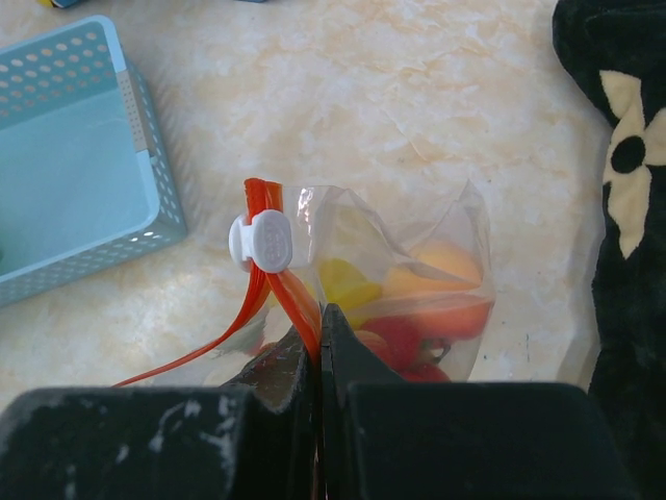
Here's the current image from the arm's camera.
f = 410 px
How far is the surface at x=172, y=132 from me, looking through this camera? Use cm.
Roughly 42.8 cm.
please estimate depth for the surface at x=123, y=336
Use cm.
Maybe 39.5 cm.
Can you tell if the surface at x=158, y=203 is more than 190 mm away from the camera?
Yes
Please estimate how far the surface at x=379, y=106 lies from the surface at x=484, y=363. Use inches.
10.5 in
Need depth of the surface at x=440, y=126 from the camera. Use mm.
About 405 mm from the camera.
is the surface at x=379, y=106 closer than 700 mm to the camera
Yes
